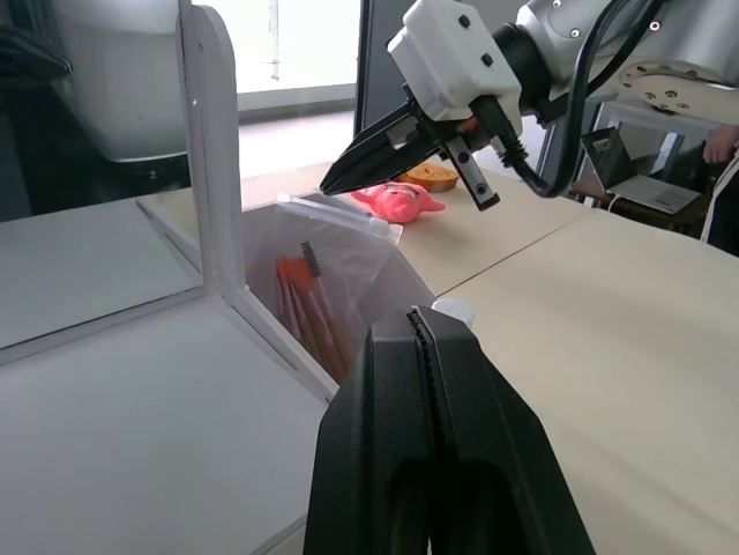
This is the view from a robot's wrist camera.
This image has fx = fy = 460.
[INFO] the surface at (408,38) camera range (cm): 21.5
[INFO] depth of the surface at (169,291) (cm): 21.2
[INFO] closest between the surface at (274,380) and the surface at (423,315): surface at (423,315)
